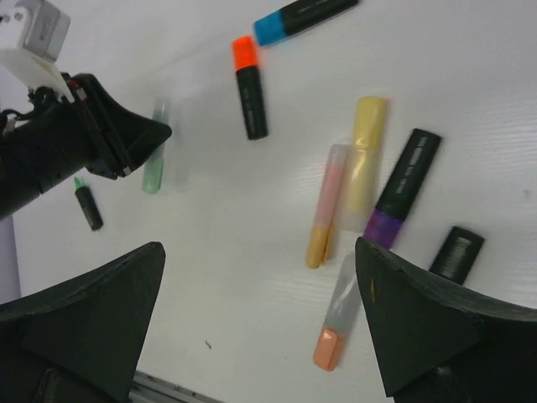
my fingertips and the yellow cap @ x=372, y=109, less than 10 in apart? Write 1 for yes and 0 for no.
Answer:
1
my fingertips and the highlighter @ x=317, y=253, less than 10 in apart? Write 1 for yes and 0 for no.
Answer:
1
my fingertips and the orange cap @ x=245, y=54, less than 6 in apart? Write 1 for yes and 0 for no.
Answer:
0
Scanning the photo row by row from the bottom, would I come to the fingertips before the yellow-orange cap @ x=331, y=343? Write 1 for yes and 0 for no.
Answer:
0
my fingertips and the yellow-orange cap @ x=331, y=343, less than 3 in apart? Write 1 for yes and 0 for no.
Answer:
0
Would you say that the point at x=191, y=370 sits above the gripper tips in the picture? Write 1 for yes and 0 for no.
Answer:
0
